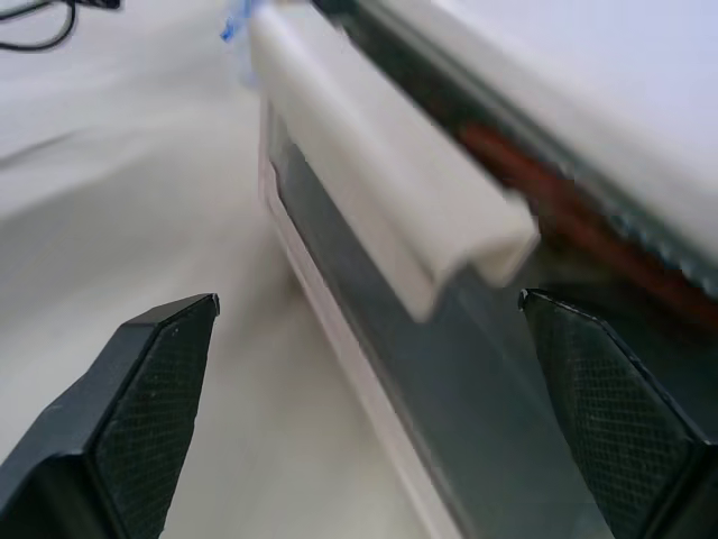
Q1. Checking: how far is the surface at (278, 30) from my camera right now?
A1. 11.9 centimetres, roughly.

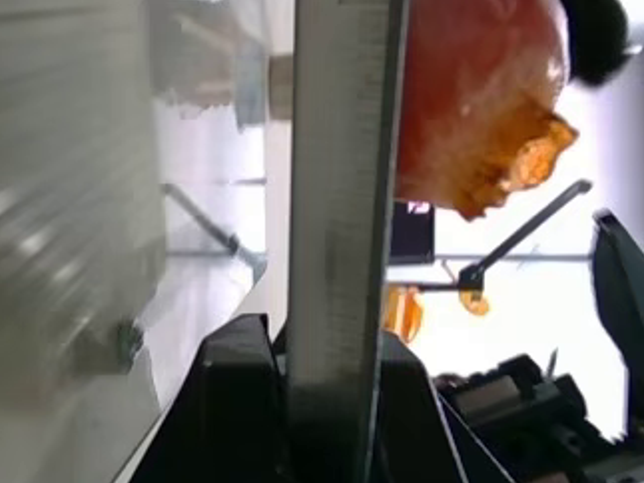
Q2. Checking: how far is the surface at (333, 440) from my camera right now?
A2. 6.5 centimetres, roughly.

